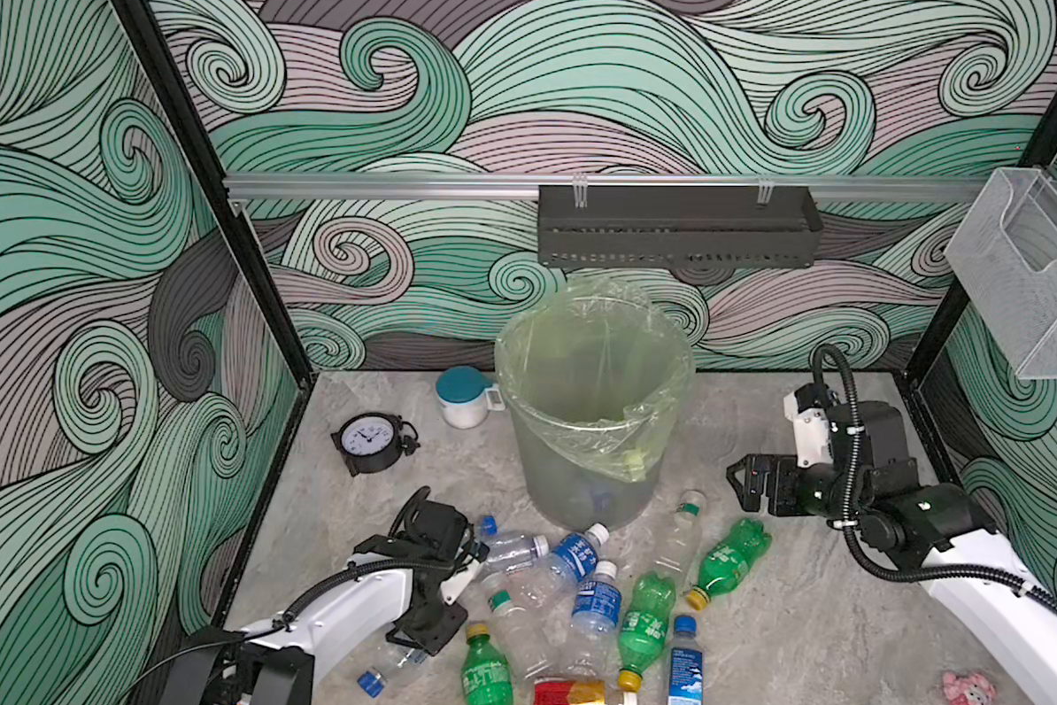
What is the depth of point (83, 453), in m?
0.731
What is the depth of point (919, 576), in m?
0.541
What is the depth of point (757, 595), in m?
0.947
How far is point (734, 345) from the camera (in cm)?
123.1
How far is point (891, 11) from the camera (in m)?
0.808
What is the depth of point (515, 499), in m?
1.052
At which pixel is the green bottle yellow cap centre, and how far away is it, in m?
(644, 625), 0.851 m
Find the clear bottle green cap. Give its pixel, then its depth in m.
(674, 551), 1.004 m
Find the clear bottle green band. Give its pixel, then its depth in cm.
(526, 646), 89.2 cm
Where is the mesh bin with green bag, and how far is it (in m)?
(583, 365), 1.007 m
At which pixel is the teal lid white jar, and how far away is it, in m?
(466, 395), 1.101 m
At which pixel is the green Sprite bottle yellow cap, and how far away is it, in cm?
(487, 678), 80.8 cm
